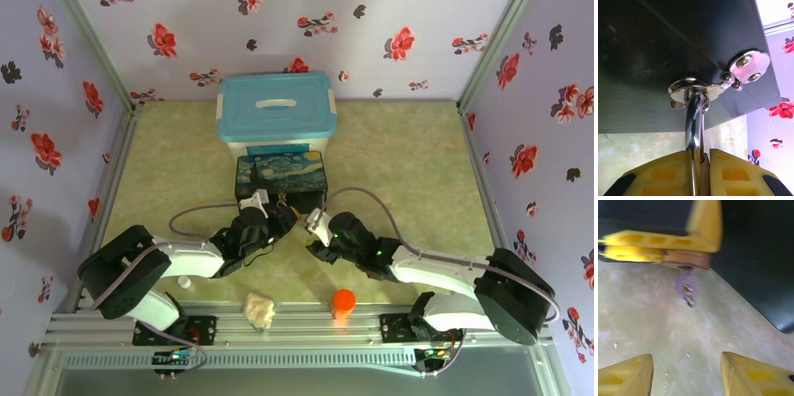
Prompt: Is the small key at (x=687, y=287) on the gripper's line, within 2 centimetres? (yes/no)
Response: no

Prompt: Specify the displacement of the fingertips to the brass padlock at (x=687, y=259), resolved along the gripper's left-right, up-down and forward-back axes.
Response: right by 0.0 centimetres / up by 5.4 centimetres / forward by 2.2 centimetres

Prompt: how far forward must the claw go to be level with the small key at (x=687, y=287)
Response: 2.2 centimetres

